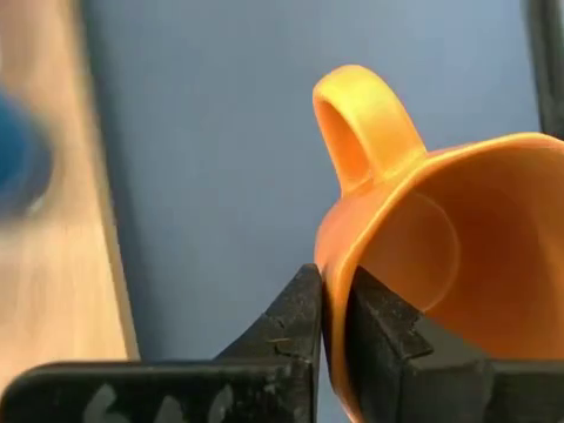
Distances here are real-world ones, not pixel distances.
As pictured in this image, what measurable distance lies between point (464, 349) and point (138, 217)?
0.658 feet

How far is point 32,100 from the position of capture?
186mm

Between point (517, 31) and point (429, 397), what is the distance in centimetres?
23.5

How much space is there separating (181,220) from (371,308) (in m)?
0.167

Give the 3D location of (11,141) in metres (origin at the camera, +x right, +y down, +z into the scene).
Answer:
(-0.108, -0.028, 0.155)

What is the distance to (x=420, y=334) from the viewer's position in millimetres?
65

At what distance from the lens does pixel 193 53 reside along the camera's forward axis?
0.727ft

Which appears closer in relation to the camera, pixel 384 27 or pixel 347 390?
pixel 347 390

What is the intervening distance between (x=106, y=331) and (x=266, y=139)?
5.11 inches

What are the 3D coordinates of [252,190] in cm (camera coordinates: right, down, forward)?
(-1.7, -1.2, 22.0)

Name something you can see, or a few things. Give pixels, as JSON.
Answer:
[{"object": "orange mug", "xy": [482, 270]}]

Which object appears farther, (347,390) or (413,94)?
(413,94)

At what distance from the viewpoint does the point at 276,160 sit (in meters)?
0.219

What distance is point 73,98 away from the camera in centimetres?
18.5

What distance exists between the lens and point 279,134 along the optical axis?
0.219m

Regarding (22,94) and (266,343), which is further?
(22,94)

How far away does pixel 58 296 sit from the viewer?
187 millimetres

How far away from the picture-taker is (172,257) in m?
0.223
